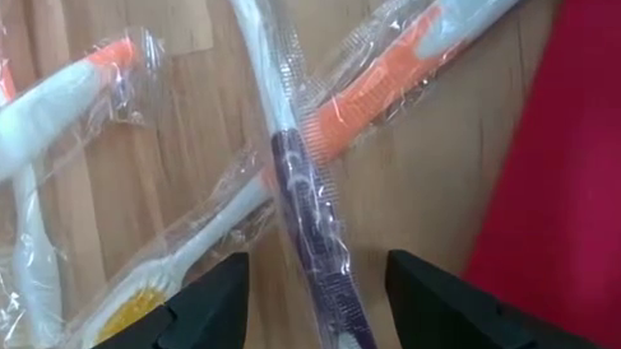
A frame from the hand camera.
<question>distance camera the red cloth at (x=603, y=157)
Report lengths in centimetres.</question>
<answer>9.5 centimetres</answer>
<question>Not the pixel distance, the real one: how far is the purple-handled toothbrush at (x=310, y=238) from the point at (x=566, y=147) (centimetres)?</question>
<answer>6.2 centimetres</answer>
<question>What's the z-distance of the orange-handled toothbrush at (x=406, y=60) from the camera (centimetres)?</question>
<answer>10.4 centimetres</answer>
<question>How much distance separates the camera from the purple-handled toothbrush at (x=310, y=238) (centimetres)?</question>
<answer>9.8 centimetres</answer>
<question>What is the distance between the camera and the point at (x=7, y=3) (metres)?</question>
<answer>0.115 metres</answer>
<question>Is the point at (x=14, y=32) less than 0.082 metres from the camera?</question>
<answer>no</answer>
